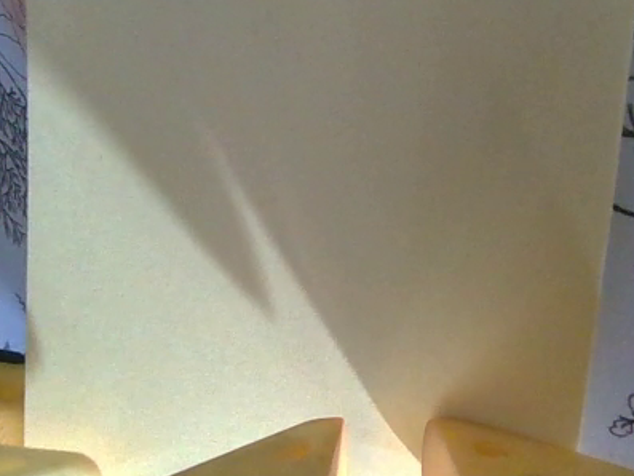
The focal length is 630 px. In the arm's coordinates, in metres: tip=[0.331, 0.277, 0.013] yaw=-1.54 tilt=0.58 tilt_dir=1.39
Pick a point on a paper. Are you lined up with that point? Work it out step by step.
Paper: pixel (337, 98)
Going straight down, the gripper lands at: (397, 444)
Offset right in the picture ≈ -0.007 m
Offset up in the picture ≈ 0.051 m
Picture right, in the arm's axes = (cos(yaw), sin(yaw)) = (cos(-1.54), sin(-1.54)) = (0.031, -1.000)
Picture up, in the arm's axes = (-sin(yaw), cos(yaw)) = (1.000, 0.031)
Move = offset right × picture right + offset up × picture up = -0.007 × (0.031, -1.000) + 0.051 × (1.000, 0.031) = (0.051, 0.009) m
Goal = tip + move = (0.331, 0.277) + (0.051, 0.009) = (0.382, 0.286) m
Distance to move = √(0.051² + 0.009²) = 0.052 m
Lined up (within 0.02 m)? 0.052 ≥ 0.02, so no
